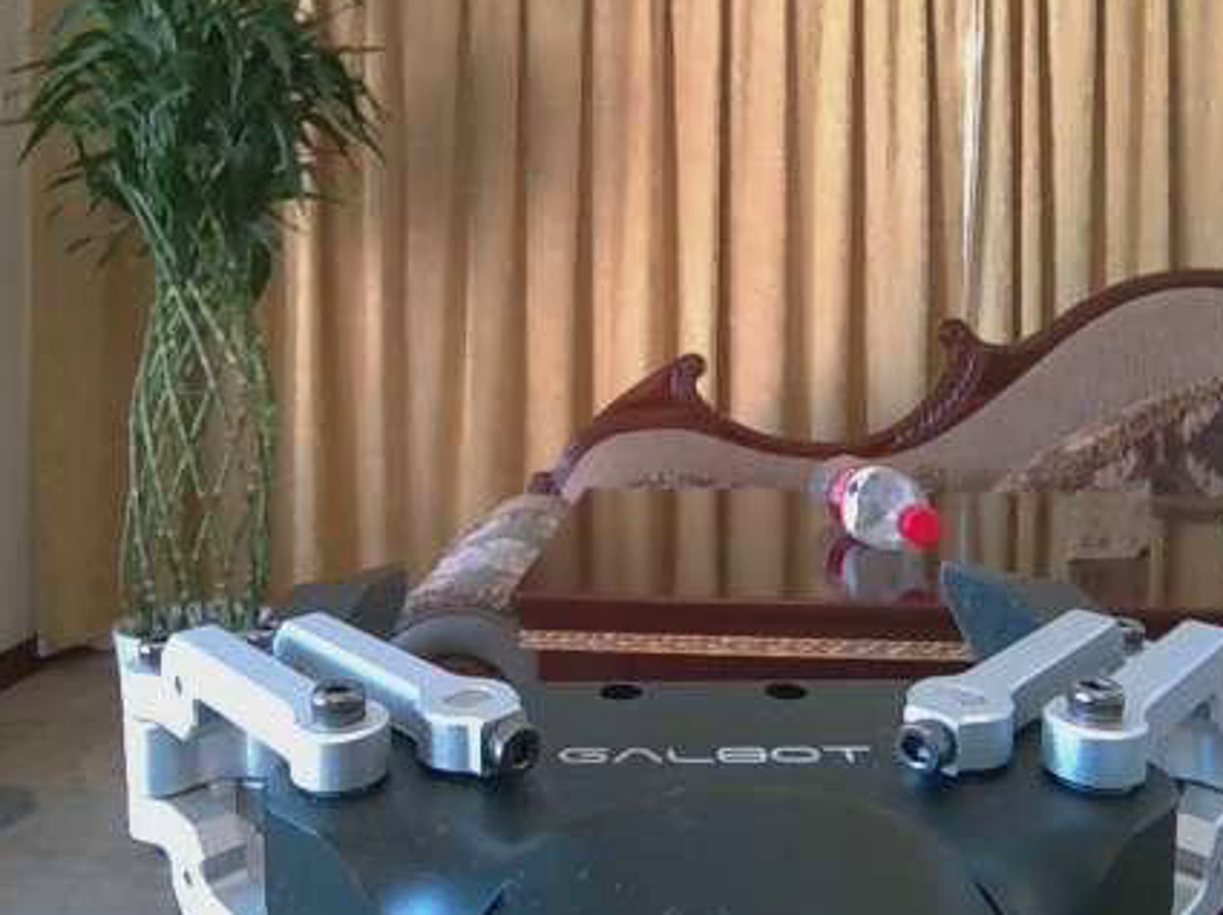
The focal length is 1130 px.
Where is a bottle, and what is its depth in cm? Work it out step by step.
Pixel: (881, 507)
Edges: (871, 544), (882, 467)
Size in the image = √((882 − 871)² + (544 − 467)²) = 78 px
Actual size ≈ 6.7 cm
Depth = focal length × actual size / size in the image = 1130 × 6.7 / 78 = 97.1 cm
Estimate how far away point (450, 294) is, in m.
2.996
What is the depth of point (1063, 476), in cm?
209.9
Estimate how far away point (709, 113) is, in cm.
291.8
